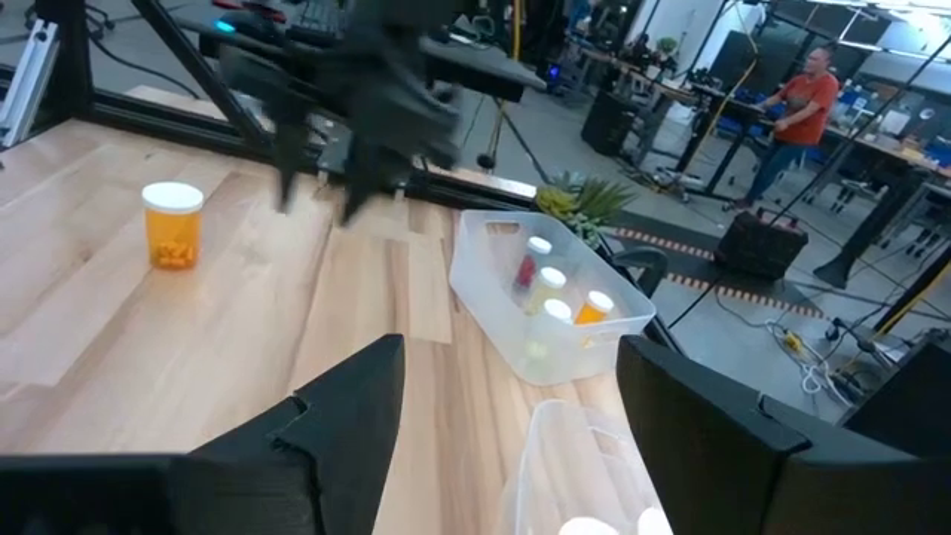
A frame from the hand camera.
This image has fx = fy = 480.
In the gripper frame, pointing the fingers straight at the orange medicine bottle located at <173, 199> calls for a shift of 26.0 cm left and 2.9 cm down.
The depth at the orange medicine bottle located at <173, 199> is 39.5 cm.
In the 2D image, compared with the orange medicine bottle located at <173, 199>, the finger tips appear lower.
